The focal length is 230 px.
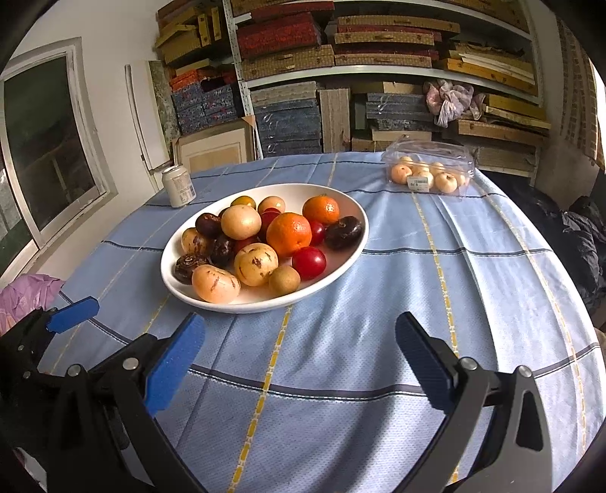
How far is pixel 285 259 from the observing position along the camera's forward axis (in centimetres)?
23.9

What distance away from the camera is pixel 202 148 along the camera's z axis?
51.48 inches

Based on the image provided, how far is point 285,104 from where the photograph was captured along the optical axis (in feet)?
3.811

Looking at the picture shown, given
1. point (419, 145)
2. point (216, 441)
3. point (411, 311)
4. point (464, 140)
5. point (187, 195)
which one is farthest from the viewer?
point (464, 140)

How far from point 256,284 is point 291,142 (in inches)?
50.52

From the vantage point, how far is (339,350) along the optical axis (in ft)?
0.576

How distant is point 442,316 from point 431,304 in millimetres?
17

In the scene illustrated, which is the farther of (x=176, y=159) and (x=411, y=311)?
(x=176, y=159)

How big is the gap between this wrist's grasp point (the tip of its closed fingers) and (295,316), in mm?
83

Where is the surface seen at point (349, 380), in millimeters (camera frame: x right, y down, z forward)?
(38, 98, 153)

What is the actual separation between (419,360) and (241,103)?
1.566 metres

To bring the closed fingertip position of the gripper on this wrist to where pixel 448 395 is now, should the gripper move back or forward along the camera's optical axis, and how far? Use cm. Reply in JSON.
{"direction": "back", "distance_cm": 7.4}

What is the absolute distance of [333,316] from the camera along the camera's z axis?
201 millimetres

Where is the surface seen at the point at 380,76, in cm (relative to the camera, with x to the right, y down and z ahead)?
(45.7, -98.1, 99.2)

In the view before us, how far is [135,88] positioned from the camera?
0.949m

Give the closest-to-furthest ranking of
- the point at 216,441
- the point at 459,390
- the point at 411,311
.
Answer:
the point at 459,390 → the point at 216,441 → the point at 411,311

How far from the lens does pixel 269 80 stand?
1.060 meters

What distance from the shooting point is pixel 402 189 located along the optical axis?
379mm

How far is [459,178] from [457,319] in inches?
11.40

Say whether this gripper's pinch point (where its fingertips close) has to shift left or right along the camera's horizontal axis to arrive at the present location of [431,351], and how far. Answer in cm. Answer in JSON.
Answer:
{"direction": "right", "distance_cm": 5.0}

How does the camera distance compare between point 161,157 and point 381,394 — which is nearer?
point 381,394

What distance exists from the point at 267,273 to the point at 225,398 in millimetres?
118

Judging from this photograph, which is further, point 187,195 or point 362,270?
point 187,195

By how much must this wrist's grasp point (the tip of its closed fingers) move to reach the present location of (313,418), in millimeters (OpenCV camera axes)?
(8, 83, 4)

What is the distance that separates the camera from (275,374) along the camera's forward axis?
16.5cm

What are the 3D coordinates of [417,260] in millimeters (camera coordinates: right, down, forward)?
(133, 13, 238)

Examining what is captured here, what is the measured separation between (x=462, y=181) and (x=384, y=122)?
37.09 inches
